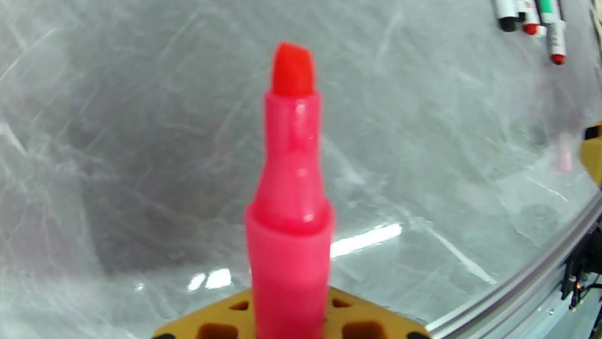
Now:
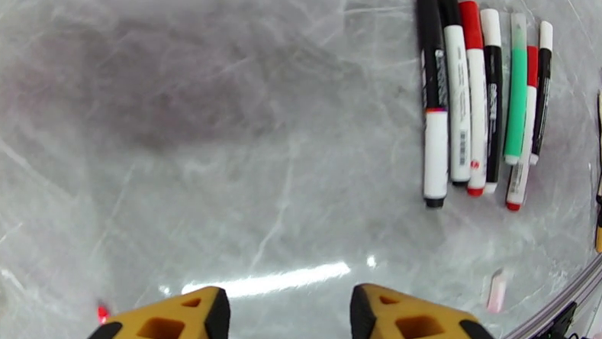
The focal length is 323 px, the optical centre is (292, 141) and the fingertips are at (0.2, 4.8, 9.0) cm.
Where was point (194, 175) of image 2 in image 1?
out of view
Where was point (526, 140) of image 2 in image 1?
[554, 6]
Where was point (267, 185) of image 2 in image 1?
out of view
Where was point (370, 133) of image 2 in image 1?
out of view
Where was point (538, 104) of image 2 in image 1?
out of view
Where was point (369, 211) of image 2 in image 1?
[465, 22]
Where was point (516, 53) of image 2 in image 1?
out of view
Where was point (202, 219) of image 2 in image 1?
out of view
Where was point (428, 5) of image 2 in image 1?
out of view
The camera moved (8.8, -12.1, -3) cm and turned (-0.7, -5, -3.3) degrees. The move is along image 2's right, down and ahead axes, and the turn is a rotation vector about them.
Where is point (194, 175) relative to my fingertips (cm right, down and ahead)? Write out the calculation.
Match in image 1: out of view, so can't triangulate
Depth ≈ 17.9 cm
Right of the camera ≈ -5.7 cm
Down from the camera ≈ 2.0 cm
From the fingertips = (right, down, depth) - fingertips = (-5.7, 2.0, 17.9) - (0.2, 4.8, 9.0) = (-5.9, -2.8, 8.9) cm
Between the fingers? no
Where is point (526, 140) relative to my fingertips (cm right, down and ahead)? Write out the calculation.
Match in image 1: (554, 6)
Lens distortion: too large to triangulate
Depth ≈ 21.2 cm
Right of the camera ≈ 19.6 cm
Down from the camera ≈ -0.1 cm
From the fingertips = (right, down, depth) - fingertips = (19.6, -0.1, 21.2) - (0.2, 4.8, 9.0) = (19.4, -4.9, 12.2) cm
Between the fingers? no
